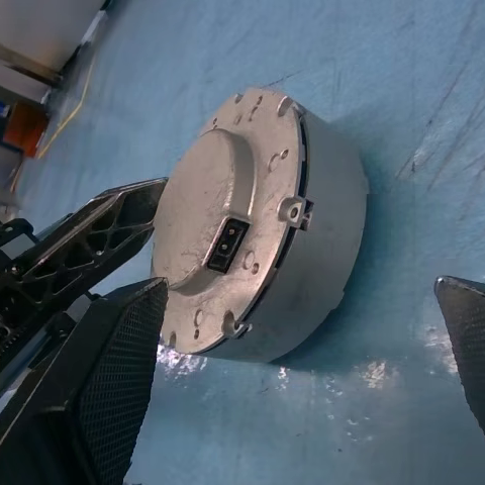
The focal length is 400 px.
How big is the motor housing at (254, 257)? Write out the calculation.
True size ~ 8.7 cm
Edge pixels: (241, 360), (277, 91)
Apparent size = sqrt((277 - 241)**2 + (360 - 91)**2) = 271 px
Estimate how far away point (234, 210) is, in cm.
11.6
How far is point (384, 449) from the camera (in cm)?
11.5
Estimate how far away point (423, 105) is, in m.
0.137
